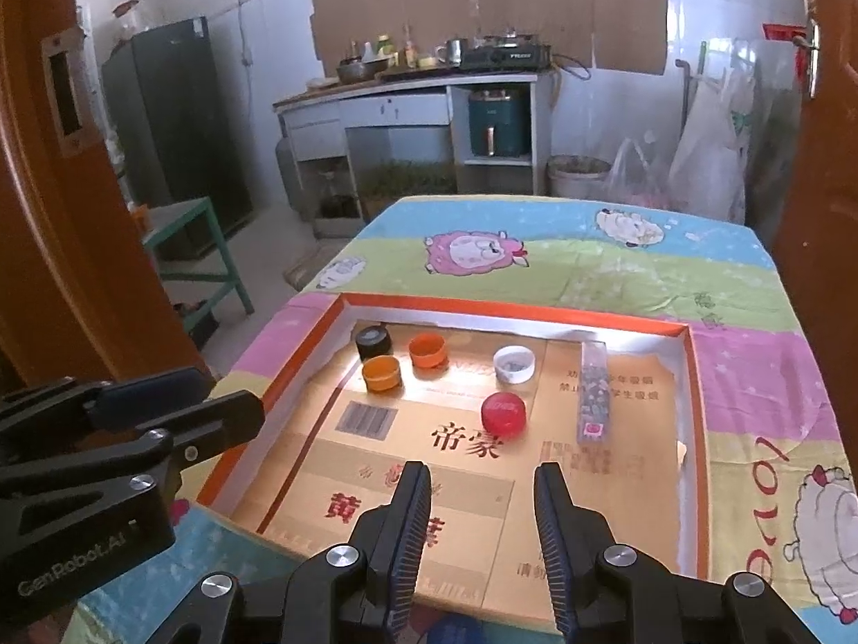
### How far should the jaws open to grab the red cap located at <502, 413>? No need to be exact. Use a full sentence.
The true width of the red cap located at <502, 413> is 3 cm.

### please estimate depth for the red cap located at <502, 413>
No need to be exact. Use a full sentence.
Looking through the camera, the red cap located at <502, 413> is about 28 cm away.

